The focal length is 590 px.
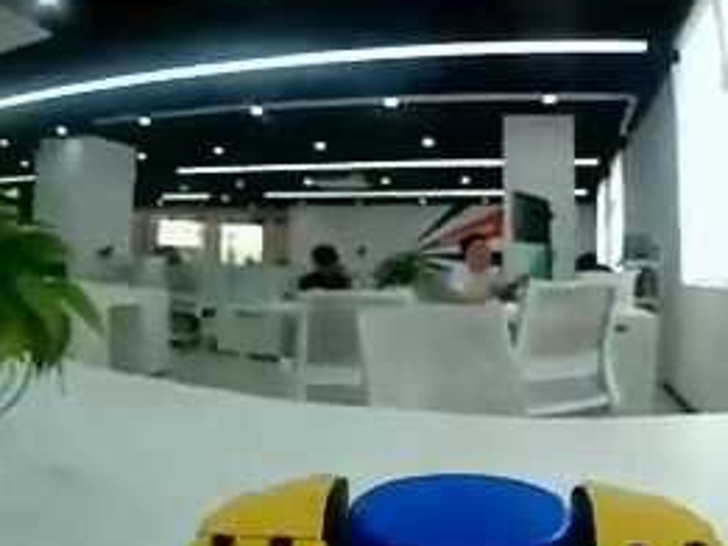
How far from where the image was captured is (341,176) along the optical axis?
17.720 ft

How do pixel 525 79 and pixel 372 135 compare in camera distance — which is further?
pixel 372 135

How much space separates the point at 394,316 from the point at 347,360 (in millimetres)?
866

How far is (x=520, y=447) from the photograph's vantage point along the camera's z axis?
2.643 ft

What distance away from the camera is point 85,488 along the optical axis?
0.575m

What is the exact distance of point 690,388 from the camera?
309.8cm

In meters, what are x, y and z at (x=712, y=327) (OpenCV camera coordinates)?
(1.864, 0.343, 2.801)

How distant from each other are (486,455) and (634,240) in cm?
421.0

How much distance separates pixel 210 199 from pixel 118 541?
5.559m

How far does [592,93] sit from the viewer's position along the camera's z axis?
179.54 inches

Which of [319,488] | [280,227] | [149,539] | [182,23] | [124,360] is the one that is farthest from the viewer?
[280,227]

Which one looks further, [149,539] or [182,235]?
[182,235]

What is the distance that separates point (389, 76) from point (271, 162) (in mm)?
1550

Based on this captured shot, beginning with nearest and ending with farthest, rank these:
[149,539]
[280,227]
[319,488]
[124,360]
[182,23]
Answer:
[319,488]
[149,539]
[182,23]
[124,360]
[280,227]

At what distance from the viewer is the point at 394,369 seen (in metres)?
1.377

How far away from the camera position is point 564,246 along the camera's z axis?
4.657 meters

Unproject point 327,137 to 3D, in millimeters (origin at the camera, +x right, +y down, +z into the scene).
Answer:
(-353, -1249, 5418)

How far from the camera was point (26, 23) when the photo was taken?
3.130 meters

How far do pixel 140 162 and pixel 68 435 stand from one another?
5466 millimetres

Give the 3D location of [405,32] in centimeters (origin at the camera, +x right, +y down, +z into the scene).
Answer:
(25.2, -162.2, 375.1)

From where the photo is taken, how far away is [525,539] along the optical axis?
86 millimetres

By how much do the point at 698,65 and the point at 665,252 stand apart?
1.432m

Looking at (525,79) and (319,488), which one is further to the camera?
(525,79)
